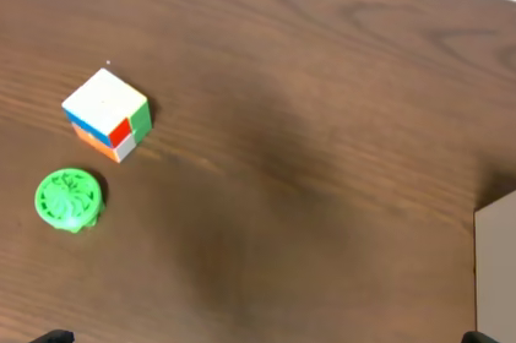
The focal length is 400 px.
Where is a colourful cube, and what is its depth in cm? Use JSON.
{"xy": [106, 108], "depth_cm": 33.3}
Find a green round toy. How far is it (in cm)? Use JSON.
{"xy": [68, 199], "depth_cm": 33.0}
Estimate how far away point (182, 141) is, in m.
0.39
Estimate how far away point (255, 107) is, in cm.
41.5
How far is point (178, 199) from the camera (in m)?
0.37
